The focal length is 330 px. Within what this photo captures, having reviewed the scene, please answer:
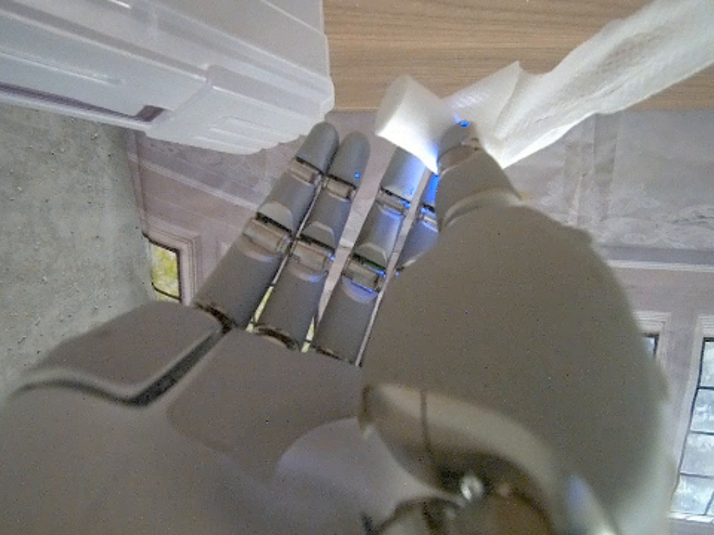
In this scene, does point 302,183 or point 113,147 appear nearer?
point 302,183

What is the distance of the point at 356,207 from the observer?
511 mm

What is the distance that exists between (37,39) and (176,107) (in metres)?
0.072

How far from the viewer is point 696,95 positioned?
17.59 inches

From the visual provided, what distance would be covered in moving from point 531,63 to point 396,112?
336 mm

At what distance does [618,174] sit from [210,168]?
0.609 meters

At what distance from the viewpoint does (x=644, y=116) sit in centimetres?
49.4

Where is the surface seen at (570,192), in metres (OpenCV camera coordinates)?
(0.311, -0.101, 0.498)

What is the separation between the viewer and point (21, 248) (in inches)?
17.91

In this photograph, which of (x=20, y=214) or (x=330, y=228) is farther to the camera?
(x=20, y=214)

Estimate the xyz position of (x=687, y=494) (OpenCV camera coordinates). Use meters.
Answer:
(0.510, 0.324, 0.517)

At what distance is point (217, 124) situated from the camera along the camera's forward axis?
228 mm

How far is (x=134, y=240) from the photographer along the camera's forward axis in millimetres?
666

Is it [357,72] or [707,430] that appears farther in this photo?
[707,430]

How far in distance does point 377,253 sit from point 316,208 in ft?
0.088

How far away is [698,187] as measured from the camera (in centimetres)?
48.9

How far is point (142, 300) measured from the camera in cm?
68.6
